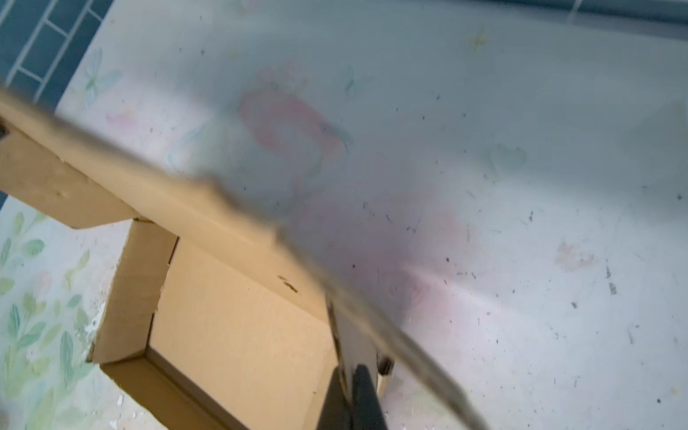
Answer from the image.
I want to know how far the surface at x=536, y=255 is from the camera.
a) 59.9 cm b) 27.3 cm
b
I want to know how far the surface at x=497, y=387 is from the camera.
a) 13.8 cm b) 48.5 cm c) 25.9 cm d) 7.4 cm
c
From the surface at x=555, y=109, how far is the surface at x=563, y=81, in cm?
3.0 cm
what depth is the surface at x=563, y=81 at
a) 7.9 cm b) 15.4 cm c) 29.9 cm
c
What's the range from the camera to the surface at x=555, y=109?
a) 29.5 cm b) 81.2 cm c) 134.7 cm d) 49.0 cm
a
